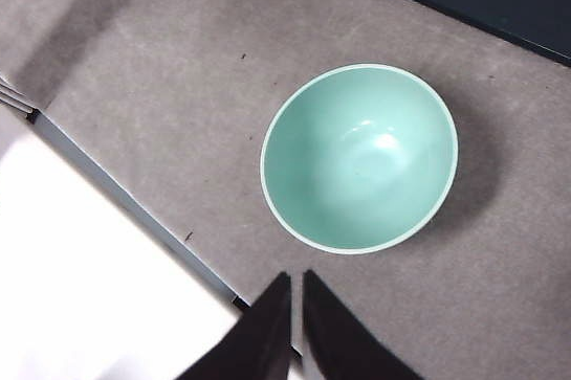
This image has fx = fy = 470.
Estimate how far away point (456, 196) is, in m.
0.309
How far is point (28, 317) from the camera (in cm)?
39.5
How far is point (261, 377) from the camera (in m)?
0.077
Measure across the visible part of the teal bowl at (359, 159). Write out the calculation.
True size ~ 12.3 cm
Opposite edges: (287, 231), (430, 88)
Size in the image = sqrt((430 - 287)**2 + (231 - 88)**2) = 202 px
